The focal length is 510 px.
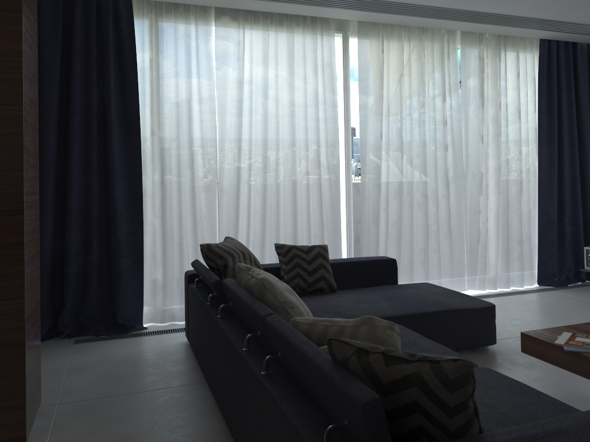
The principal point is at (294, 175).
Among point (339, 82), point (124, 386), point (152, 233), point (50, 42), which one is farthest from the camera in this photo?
point (339, 82)

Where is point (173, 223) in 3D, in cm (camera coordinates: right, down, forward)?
(-98, 39, 411)

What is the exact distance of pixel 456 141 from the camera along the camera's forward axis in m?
4.95

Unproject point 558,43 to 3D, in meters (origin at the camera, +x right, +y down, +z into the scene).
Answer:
(2.78, -1.39, 5.36)

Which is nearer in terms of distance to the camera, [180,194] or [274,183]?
[180,194]

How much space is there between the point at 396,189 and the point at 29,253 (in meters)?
3.21

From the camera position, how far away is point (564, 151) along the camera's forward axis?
17.5 ft

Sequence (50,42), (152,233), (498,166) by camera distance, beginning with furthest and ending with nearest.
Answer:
(498,166) → (152,233) → (50,42)

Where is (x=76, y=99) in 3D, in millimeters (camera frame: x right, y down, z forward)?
(-1616, -566, 3771)

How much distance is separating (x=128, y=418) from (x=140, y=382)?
1.49 feet

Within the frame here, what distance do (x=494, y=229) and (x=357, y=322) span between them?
12.4 ft

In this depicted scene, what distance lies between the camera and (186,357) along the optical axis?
3.26 m

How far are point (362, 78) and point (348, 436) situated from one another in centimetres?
370

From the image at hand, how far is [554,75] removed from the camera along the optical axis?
5.29 metres

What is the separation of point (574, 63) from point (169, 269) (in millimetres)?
4664

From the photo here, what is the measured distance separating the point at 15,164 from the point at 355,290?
2.38m

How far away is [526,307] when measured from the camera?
440 cm

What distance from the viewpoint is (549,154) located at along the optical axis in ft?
17.4

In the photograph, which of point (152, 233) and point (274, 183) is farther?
point (274, 183)

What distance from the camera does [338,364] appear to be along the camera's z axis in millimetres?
1371

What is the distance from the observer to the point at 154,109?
4.08 metres

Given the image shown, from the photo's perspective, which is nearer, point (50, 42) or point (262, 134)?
point (50, 42)

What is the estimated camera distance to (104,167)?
390 centimetres
